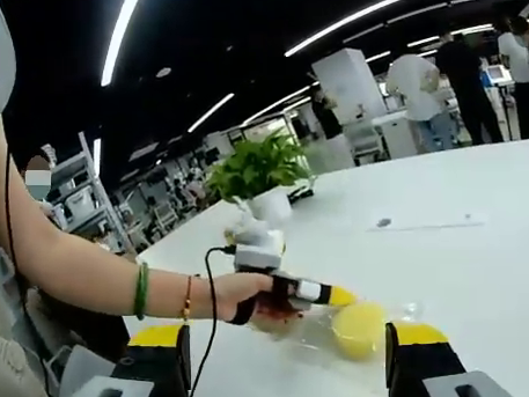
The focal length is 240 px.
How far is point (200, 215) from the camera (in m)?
1.829
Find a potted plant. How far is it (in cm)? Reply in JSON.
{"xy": [254, 176], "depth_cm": 78.2}
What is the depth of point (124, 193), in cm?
472.3
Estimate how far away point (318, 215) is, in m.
0.814
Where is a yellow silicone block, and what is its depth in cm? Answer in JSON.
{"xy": [359, 322], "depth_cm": 29.5}
